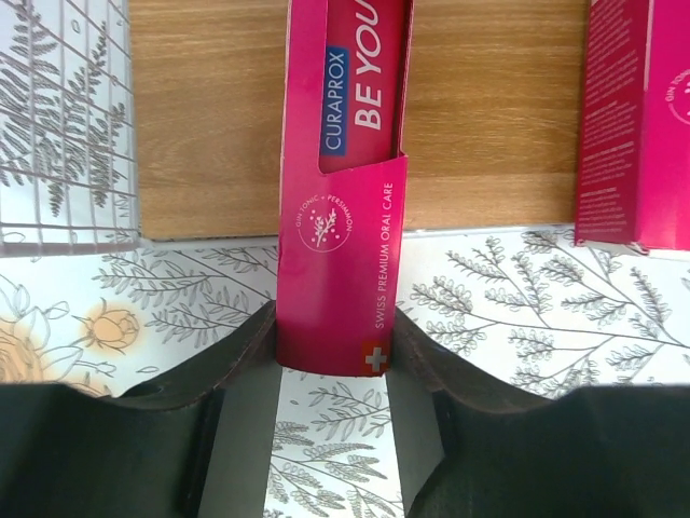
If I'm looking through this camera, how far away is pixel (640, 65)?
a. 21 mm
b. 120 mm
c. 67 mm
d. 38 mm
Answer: b
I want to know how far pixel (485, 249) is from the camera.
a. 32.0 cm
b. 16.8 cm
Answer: b
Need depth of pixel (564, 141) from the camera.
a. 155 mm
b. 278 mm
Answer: a
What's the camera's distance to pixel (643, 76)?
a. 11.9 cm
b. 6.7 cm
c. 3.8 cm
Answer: a
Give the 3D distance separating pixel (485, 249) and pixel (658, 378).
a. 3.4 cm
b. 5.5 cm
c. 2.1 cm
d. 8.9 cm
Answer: d
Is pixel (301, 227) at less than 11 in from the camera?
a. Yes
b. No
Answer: a
